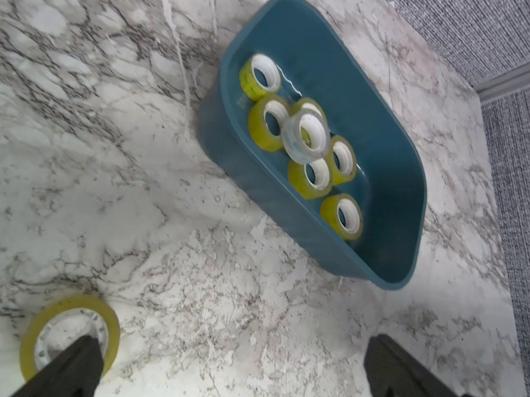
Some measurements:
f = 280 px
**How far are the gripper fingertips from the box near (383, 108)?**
That's about 0.274 m.

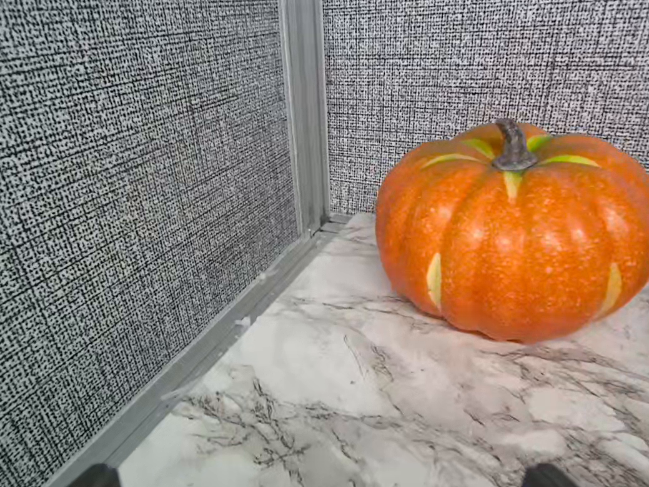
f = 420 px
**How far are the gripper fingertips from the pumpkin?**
That's about 0.240 m.

